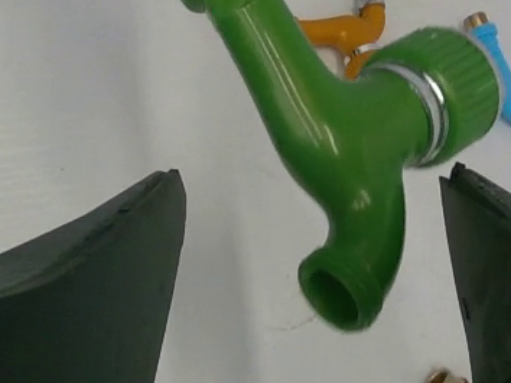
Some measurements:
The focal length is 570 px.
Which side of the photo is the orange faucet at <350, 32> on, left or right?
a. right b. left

a.

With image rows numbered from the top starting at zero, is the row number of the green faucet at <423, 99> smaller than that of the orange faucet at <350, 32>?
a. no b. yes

a.

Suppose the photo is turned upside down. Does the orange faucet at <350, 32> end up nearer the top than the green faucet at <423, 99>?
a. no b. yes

a.

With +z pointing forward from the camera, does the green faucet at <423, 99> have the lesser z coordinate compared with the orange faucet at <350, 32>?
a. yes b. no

a.

